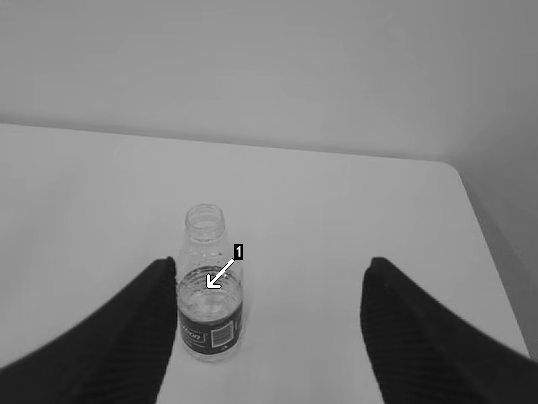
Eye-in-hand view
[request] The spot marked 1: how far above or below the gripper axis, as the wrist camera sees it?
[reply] 13.9 cm down
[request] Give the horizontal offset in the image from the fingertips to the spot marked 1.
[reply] 4.4 cm left
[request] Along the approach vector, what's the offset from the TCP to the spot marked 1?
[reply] 17.3 cm
